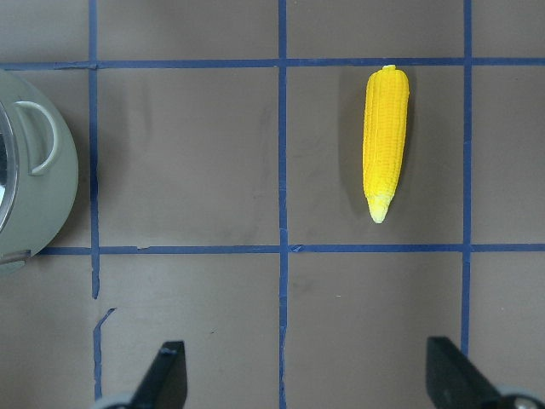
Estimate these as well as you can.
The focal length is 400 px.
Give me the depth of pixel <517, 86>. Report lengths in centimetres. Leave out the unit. 50.4
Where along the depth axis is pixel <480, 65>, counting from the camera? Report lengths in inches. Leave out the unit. 19.8
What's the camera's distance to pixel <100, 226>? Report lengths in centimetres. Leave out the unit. 51.3
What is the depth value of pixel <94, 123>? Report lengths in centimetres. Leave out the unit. 50.6
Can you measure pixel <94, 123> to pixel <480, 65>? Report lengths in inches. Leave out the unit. 19.7
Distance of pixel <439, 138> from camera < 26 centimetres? Nope.
